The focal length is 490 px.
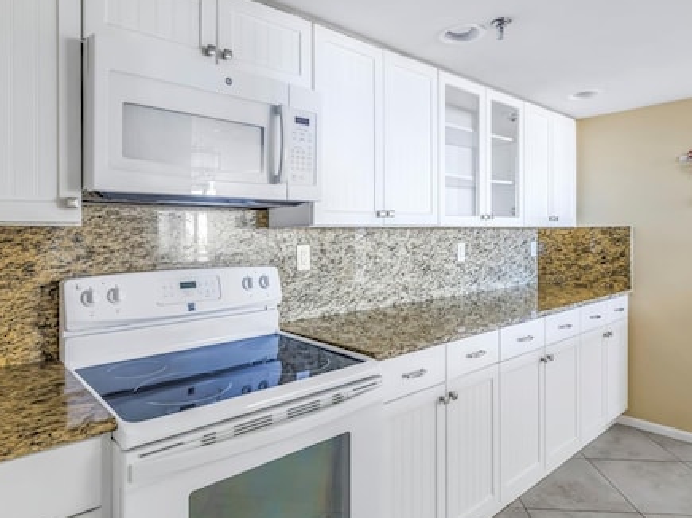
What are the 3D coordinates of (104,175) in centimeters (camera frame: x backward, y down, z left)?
(-125, -22, 64)

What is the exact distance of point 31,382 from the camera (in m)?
1.28

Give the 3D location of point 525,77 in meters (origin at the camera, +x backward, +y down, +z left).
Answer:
(-2.66, -0.97, -0.95)

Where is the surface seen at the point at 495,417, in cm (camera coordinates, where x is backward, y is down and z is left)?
(-217, 70, -65)

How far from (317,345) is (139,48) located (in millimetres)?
1106

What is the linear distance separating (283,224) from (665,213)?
2.70 m

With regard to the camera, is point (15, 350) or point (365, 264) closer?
point (15, 350)

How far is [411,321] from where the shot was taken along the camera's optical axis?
84.9 inches

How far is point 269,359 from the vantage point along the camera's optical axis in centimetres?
159

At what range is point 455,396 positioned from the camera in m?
1.93

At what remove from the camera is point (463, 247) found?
3.03 m

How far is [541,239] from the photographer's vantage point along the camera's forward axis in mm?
3733

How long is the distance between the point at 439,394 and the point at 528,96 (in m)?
2.04

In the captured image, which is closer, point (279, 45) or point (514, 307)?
point (279, 45)

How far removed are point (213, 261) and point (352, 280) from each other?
0.75m

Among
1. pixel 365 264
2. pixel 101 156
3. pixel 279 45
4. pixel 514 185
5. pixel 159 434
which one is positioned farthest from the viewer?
pixel 514 185

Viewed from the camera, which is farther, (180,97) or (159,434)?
(180,97)

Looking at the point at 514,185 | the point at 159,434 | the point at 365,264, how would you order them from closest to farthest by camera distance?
the point at 159,434, the point at 365,264, the point at 514,185

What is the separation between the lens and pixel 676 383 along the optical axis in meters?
3.29

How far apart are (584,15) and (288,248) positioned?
149cm

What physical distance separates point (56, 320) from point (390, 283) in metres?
1.56

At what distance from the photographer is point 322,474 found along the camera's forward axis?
1.42 m

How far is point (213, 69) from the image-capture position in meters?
1.46
